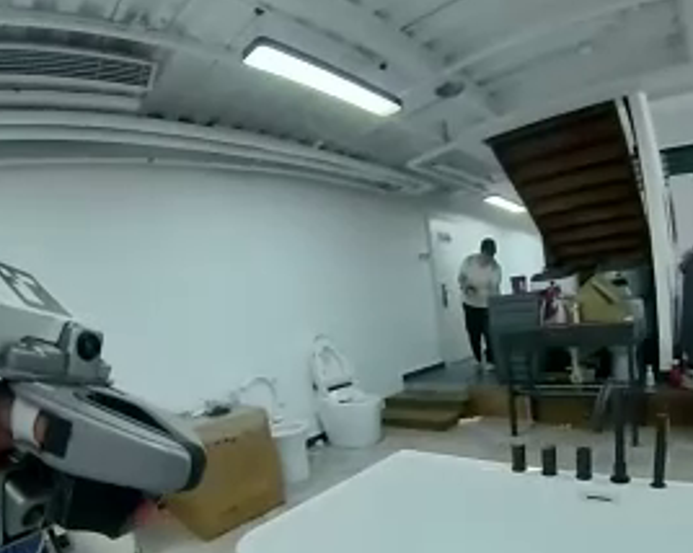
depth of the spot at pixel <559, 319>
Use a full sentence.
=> The spot at pixel <559, 319> lies at roughly 2.89 meters from the camera.
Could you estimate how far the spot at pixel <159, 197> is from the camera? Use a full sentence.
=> The spot at pixel <159, 197> appears at a camera distance of 3.03 meters.
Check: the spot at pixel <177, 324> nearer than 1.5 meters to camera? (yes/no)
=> no
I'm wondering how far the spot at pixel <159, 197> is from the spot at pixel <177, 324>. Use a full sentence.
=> distance from the spot at pixel <177, 324> to the spot at pixel <159, 197> is roughly 0.98 meters
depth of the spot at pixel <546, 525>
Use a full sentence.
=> Seen from the camera, the spot at pixel <546, 525> lies at a depth of 0.83 meters.
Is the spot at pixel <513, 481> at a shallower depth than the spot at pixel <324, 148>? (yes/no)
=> yes
